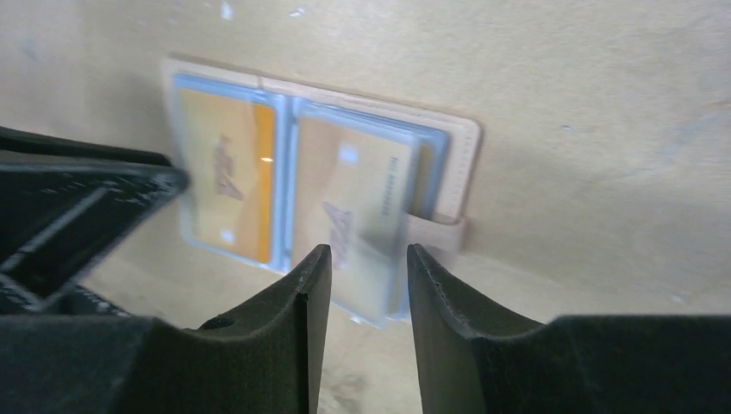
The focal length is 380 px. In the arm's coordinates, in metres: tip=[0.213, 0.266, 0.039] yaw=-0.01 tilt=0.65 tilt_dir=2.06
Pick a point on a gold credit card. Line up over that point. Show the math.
Gold credit card: pixel (227, 124)
Where the gripper would land: (385, 231)
Gap right in the picture ≈ -0.082 m
Gap up in the picture ≈ 0.045 m
Picture right, in the arm's axes = (cos(yaw), sin(yaw)) = (cos(-0.01), sin(-0.01)) = (1.000, -0.010)
Picture up, in the arm's axes = (-sin(yaw), cos(yaw)) = (0.010, 1.000)
Move = gap right × picture right + gap up × picture up = -0.082 × (1.000, -0.010) + 0.045 × (0.010, 1.000) = (-0.082, 0.046) m
New position = tip + move = (0.213, 0.266) + (-0.082, 0.046) = (0.131, 0.312) m
Distance to move = √((-0.082)² + 0.046²) = 0.094 m
Lined up already (within 0.02 m)? 0.094 ≥ 0.02, so no
